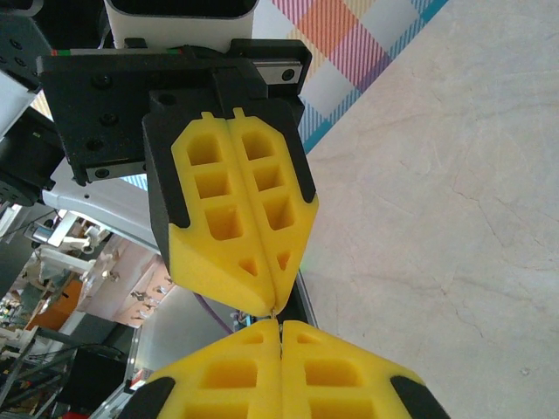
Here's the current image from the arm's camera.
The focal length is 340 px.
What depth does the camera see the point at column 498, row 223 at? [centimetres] Maybe 32.1 cm.
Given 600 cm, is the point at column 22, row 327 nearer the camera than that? yes
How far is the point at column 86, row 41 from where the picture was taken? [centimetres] Roughly 19.7 cm.
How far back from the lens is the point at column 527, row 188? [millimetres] About 317 mm from the camera.
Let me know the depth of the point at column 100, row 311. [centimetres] That's 88.4 cm.
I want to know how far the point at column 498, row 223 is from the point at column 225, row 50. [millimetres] Close to 304 mm.
